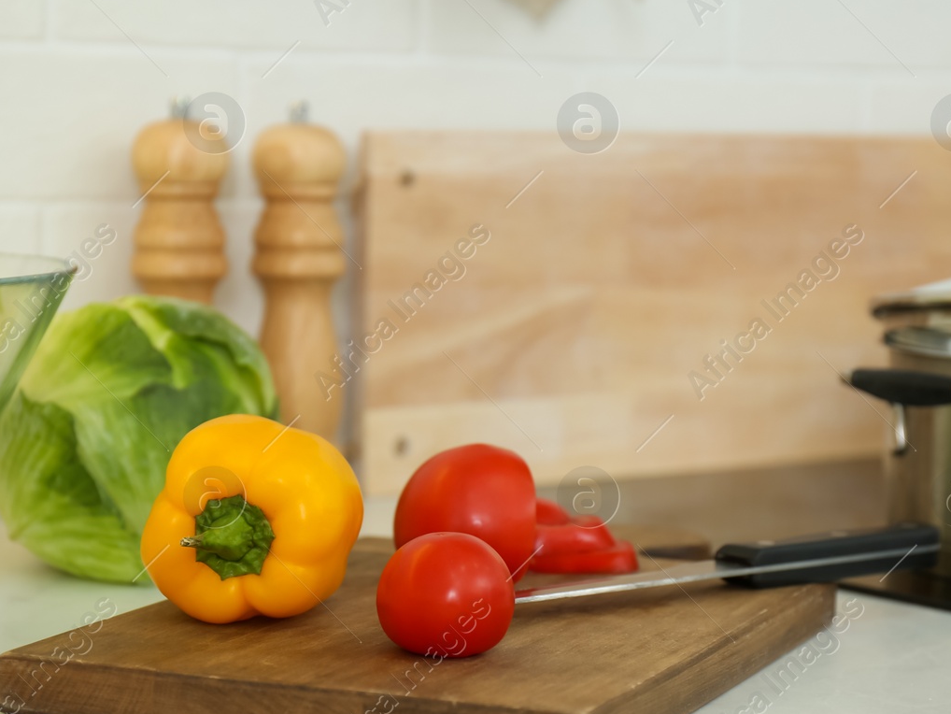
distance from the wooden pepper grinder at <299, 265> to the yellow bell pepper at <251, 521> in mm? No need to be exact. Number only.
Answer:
345
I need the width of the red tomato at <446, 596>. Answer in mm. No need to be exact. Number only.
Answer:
55
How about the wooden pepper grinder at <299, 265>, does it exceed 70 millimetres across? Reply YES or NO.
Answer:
NO
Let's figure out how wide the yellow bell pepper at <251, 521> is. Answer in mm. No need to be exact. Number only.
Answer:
90
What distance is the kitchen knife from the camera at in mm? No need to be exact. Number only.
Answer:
942
